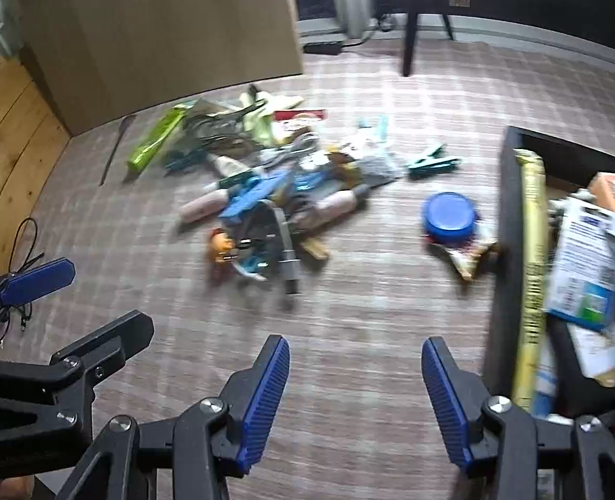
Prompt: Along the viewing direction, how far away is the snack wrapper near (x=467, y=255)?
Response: Roughly 24.3 centimetres.

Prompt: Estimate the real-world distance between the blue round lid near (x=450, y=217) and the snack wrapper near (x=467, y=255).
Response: Somewhere around 3.6 centimetres.

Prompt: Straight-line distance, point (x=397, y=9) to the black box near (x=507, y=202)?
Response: I'd say 38.0 centimetres.

